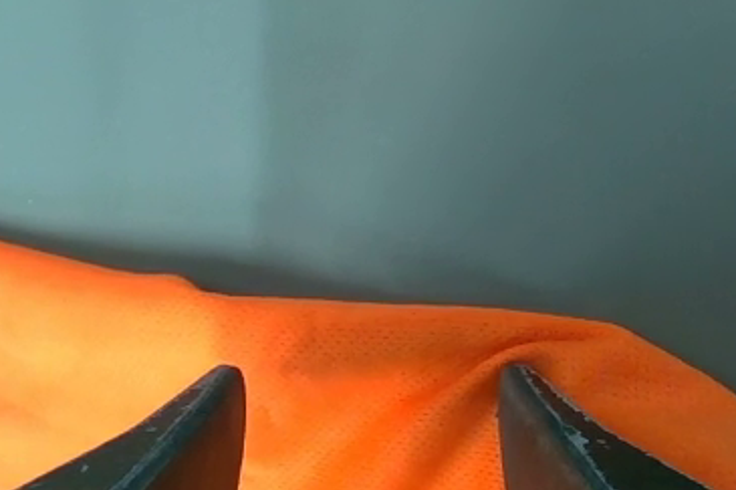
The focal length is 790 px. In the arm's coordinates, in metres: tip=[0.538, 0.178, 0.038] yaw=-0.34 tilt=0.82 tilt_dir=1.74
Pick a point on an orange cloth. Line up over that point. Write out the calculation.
Orange cloth: pixel (372, 466)
Going straight down, the gripper lands at: (383, 370)
Gap right in the image ≈ -0.001 m
Gap up in the image ≈ -0.021 m
Image right, in the arm's axes = (cos(yaw), sin(yaw)) = (cos(-0.34), sin(-0.34)) = (0.943, -0.333)
Image up, in the arm's axes = (-sin(yaw), cos(yaw)) = (0.333, 0.943)
Move = gap right * image right + gap up * image up = -0.001 * (0.943, -0.333) + (-0.021) * (0.333, 0.943) = (-0.008, -0.019) m
Goal = tip + move = (0.538, 0.178) + (-0.008, -0.019) = (0.530, 0.159) m
Length of the move = sqrt((-0.008)^2 + (-0.019)^2) = 0.021 m
Lined up before moving (within 0.02 m)? 0.021 >= 0.02, so no
